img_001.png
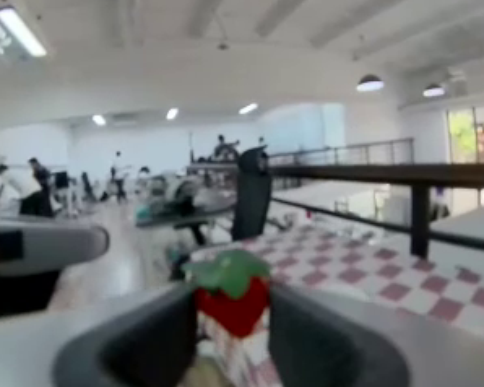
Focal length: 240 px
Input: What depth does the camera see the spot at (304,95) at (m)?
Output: approx. 4.90 m
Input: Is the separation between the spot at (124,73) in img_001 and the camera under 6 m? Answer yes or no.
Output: yes
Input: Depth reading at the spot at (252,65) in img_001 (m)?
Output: approx. 4.48 m
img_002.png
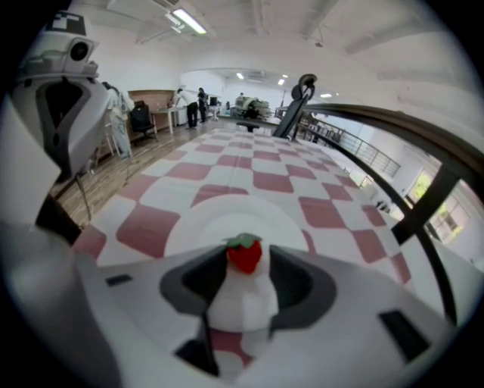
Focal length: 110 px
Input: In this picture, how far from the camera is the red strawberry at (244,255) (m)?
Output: approx. 0.11 m
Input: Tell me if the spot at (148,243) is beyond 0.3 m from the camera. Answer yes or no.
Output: no
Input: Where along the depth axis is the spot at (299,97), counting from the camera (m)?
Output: approx. 0.58 m
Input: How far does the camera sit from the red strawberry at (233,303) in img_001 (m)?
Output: approx. 0.11 m
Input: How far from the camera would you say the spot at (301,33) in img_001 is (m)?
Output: approx. 4.47 m
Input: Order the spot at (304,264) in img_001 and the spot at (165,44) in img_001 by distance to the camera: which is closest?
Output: the spot at (304,264) in img_001
